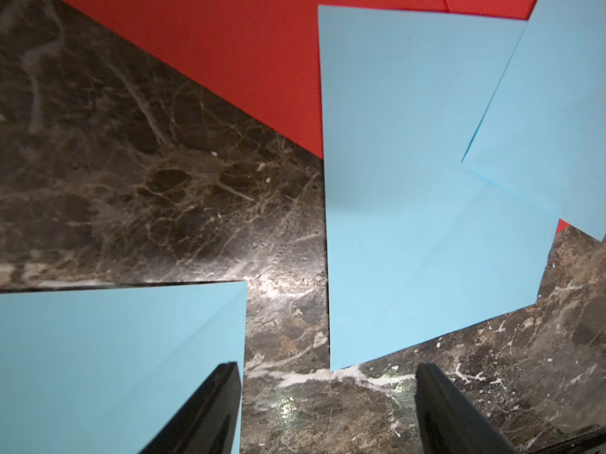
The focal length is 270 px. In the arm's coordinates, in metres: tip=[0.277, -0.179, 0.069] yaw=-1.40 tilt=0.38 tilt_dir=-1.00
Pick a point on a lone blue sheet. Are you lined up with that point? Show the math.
Lone blue sheet: pixel (92, 358)
Where the gripper would land: (290, 288)
Error right in the image ≈ -0.093 m
Error up in the image ≈ -0.015 m
Image right, in the arm's axes = (cos(yaw), sin(yaw)) = (cos(-1.40), sin(-1.40)) = (0.170, -0.985)
Image up, in the arm's axes = (-sin(yaw), cos(yaw)) = (0.985, 0.170)
Move = error right * image right + error up * image up = -0.093 * (0.170, -0.985) + (-0.015) * (0.985, 0.170) = (-0.031, 0.089) m
New position = tip + move = (0.277, -0.179) + (-0.031, 0.089) = (0.246, -0.090) m
Distance to move = sqrt((-0.031)^2 + 0.089^2) = 0.094 m
Lined up (within 0.02 m)? 0.094 >= 0.02, so no
